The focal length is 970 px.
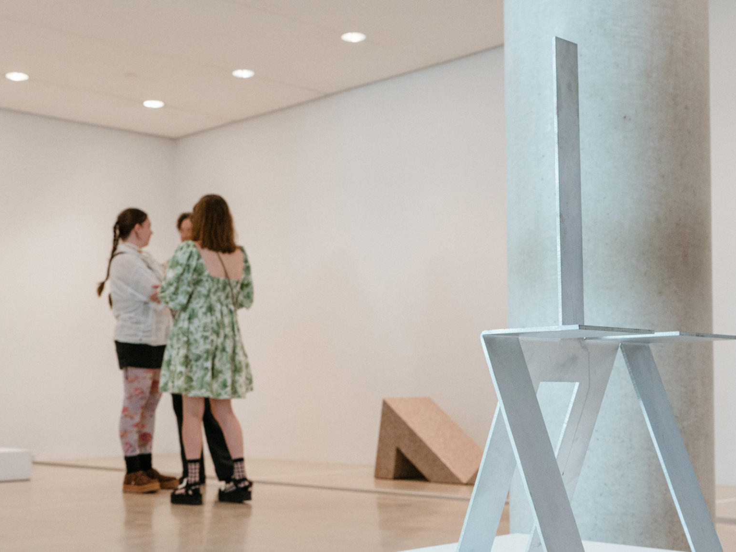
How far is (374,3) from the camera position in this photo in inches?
193

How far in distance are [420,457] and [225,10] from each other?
2.51m

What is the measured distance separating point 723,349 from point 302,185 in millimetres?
3165

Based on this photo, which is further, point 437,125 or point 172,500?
point 437,125

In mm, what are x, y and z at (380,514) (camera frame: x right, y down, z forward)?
(50, 923, 3755)

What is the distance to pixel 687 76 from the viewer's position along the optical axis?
2.33m

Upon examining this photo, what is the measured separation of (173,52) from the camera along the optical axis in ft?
18.4

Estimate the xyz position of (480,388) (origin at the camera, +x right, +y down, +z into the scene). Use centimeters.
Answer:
(65, 65, 562)

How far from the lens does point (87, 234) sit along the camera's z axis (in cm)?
725

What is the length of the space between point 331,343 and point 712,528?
508 cm

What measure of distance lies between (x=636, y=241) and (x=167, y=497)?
278 cm

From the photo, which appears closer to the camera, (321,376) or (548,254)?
(548,254)

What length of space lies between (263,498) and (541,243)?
2.47 meters

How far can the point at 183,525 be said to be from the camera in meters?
3.36

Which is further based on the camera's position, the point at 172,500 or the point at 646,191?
the point at 172,500

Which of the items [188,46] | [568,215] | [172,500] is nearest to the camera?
[568,215]

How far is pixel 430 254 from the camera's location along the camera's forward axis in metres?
5.97

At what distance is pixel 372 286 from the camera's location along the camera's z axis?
6.30 m

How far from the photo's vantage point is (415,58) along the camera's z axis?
232 inches

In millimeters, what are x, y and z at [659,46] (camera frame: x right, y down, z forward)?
(673, -532, 2275)

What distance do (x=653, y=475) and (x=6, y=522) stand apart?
238cm

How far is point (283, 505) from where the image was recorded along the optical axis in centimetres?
406

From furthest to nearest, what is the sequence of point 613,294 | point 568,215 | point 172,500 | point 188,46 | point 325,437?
point 325,437, point 188,46, point 172,500, point 613,294, point 568,215
